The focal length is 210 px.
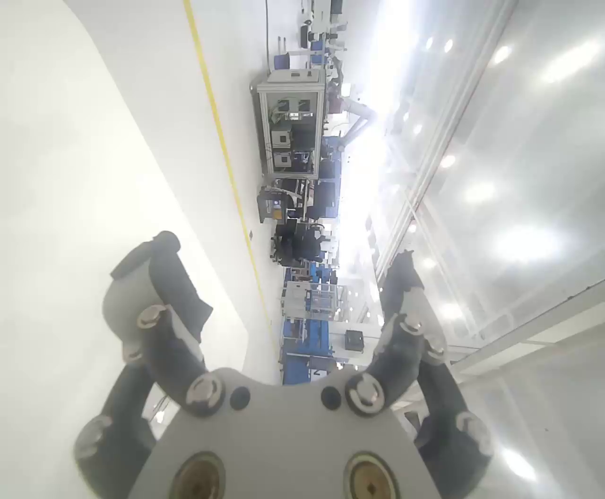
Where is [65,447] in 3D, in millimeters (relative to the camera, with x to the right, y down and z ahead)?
(-245, 216, 228)

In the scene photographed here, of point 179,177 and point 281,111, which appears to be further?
point 281,111

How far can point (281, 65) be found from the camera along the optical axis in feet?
11.319

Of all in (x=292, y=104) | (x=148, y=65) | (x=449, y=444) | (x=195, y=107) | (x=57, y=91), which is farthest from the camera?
(x=292, y=104)

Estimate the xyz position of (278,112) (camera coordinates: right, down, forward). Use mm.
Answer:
(-166, -1812, 2829)

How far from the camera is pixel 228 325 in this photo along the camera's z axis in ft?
2.231

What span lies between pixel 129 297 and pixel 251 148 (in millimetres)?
3159

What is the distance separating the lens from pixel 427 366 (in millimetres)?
79

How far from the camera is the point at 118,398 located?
0.230 ft

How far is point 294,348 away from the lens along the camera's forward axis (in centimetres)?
568.6

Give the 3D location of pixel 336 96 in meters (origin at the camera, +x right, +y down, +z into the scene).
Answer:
(0.628, -2.100, 2.922)

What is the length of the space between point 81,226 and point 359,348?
6.284 m

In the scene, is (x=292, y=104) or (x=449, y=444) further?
(x=292, y=104)

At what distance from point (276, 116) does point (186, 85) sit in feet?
5.494

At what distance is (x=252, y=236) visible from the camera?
316.0cm

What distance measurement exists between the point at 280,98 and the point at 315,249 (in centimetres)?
285.8

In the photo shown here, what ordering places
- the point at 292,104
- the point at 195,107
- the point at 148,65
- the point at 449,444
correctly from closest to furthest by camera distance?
1. the point at 449,444
2. the point at 148,65
3. the point at 195,107
4. the point at 292,104

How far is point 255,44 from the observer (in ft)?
8.907

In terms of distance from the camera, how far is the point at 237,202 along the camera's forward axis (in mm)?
2508

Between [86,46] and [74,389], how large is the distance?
0.381 metres

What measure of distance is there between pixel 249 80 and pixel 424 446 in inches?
132.20

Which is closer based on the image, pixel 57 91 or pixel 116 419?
pixel 116 419

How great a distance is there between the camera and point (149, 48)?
1145mm
